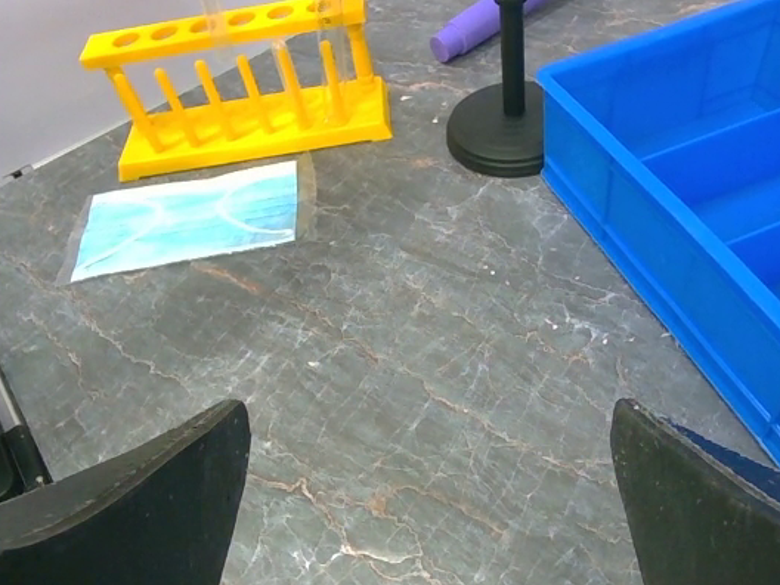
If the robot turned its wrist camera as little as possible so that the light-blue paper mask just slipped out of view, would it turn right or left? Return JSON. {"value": "right"}
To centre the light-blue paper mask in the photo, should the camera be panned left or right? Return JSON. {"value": "left"}
